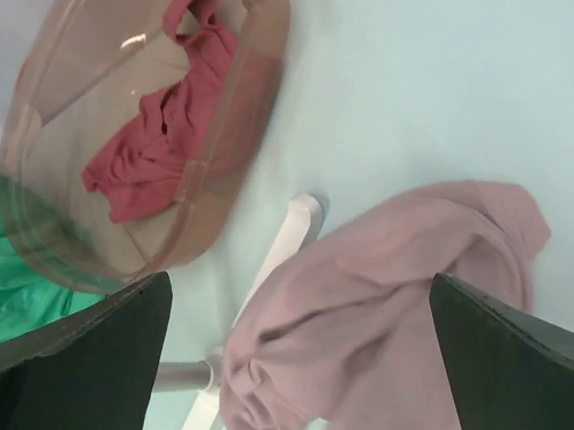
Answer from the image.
How far left or right should I steer the arm to line up with the fabric at (138,166)?
(A) right by 7.7 inches
(B) left by 7.7 inches
(B)
How far must I push the gripper forward so the fingertips line up with the fabric at (138,166)?
(A) 8.0 inches
(B) 19.7 inches
(C) 12.5 inches
(C)
